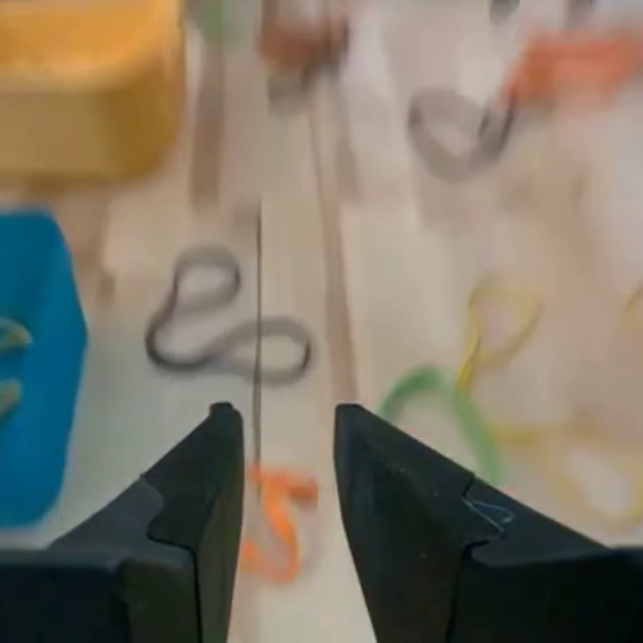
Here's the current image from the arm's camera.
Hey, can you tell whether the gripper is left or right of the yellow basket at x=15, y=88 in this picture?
right
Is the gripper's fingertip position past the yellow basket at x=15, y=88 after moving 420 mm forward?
Yes
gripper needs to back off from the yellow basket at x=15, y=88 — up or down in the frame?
down
